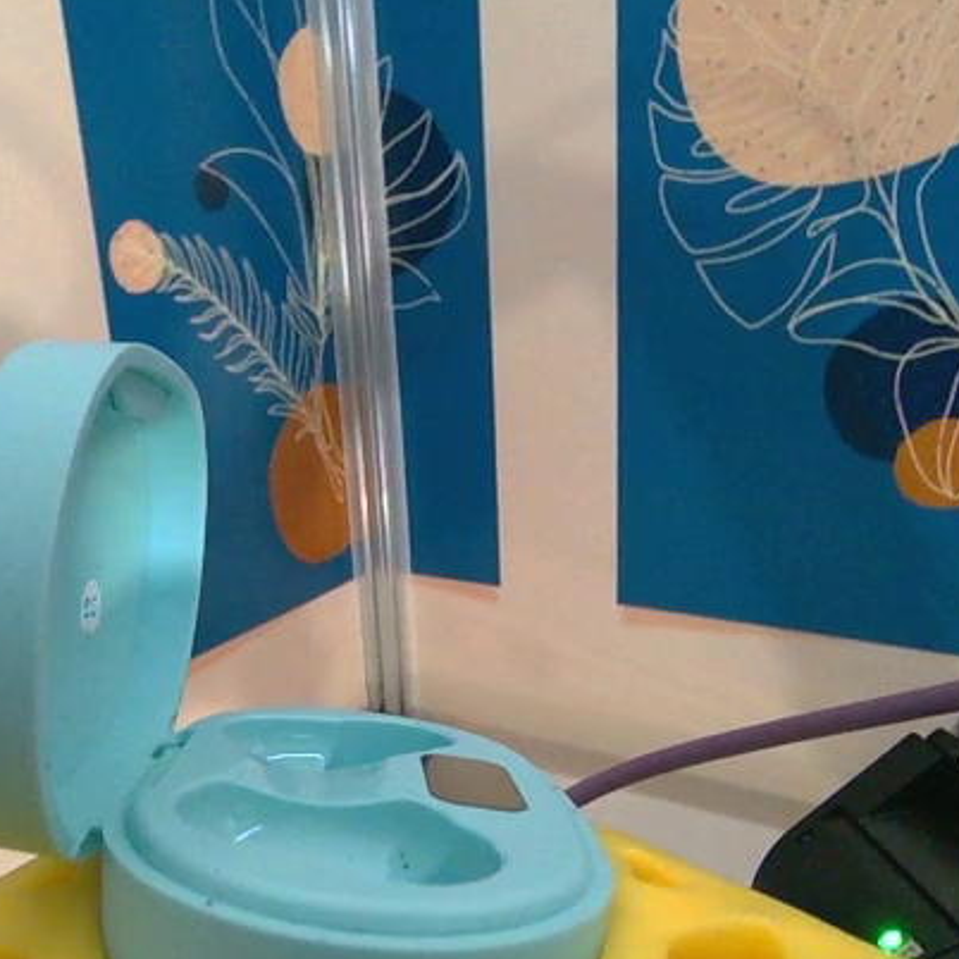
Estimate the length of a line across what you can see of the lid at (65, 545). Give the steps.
True span ≈ 3.6 cm
Edge pixels: (28, 849), (91, 345)
Span in the image = √((91 − 28)² + (849 − 345)²) = 508 px
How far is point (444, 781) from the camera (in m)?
0.081
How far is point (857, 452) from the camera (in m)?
0.651
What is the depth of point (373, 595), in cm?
92.6
